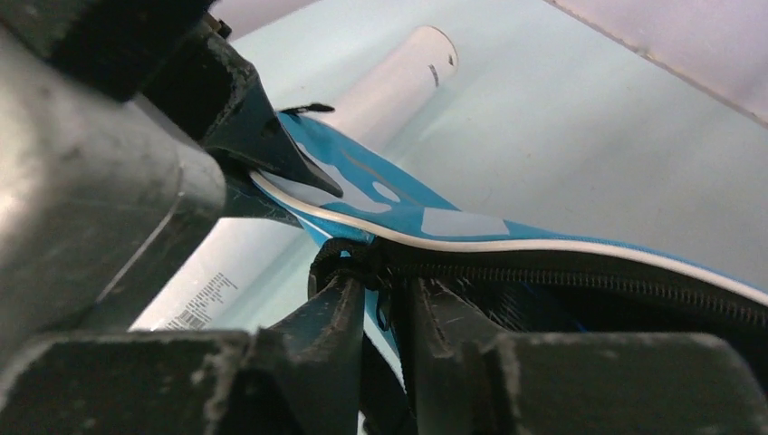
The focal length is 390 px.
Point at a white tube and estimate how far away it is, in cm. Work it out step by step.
Location: (385, 99)
Endpoints: (372, 69), (411, 117)
Apparent size = √((411 - 372)² + (117 - 69)²) = 62 px
True size ≈ 6.1 cm
Distance = focal length × true size / apparent size = 390 × 6.1 / 62 = 38.4 cm
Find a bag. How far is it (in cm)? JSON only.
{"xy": [551, 281], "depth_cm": 10.9}
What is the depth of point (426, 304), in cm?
9.7
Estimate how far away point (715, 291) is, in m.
0.103
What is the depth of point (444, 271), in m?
0.116
